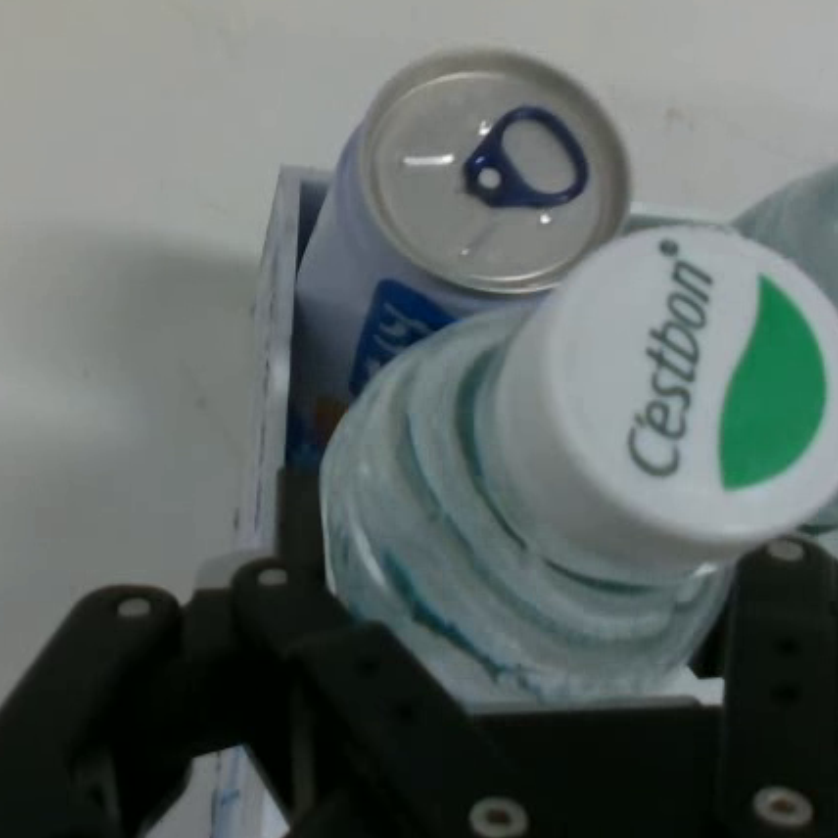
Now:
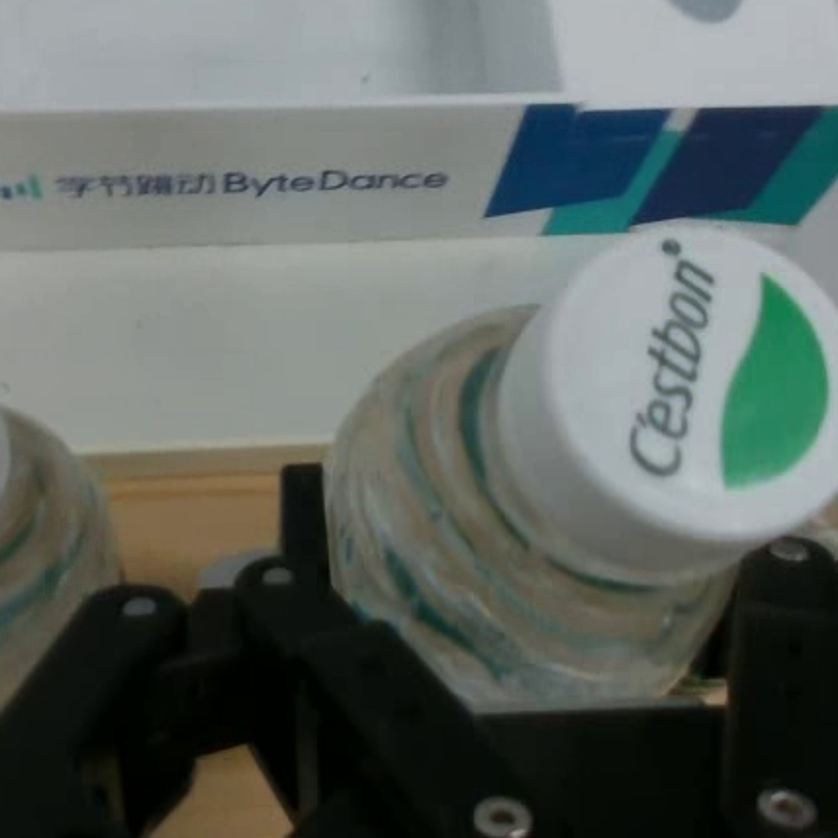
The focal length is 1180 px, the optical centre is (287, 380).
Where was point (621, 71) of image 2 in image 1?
out of view
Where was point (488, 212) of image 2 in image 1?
out of view
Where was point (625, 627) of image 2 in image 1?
moved
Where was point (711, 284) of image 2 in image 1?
moved
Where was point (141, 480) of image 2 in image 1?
out of view
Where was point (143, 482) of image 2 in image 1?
out of view
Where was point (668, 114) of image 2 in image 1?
out of view
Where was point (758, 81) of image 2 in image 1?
out of view
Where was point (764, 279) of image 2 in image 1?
moved
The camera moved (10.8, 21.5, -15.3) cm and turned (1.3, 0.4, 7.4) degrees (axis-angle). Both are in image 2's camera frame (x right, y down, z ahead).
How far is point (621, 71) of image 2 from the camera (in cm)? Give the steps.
In image 1: out of view, so can't triangulate
Depth ≈ 37.1 cm
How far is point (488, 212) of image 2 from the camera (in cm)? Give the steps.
In image 1: out of view, so can't triangulate
Depth ≈ 41.8 cm
